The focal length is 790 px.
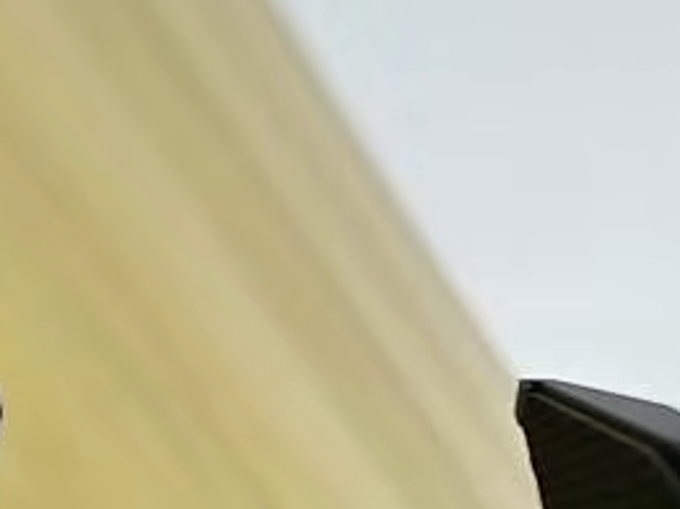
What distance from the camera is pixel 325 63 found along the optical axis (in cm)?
54.6

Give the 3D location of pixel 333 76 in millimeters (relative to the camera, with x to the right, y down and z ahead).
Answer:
(-6, -119, 548)

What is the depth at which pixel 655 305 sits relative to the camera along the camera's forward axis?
0.555m

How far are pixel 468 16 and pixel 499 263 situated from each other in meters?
0.164

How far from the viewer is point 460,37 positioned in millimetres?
526

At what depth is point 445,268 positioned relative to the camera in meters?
0.574

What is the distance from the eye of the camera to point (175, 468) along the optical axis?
9.19 inches

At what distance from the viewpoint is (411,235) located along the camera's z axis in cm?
56.0

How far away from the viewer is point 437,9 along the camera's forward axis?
524 mm

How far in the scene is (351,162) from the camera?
0.534 meters

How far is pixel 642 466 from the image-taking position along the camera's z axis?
73mm

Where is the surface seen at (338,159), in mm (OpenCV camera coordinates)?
(-2, -60, 518)

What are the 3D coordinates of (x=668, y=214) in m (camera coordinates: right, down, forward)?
(0.209, -0.024, 0.536)
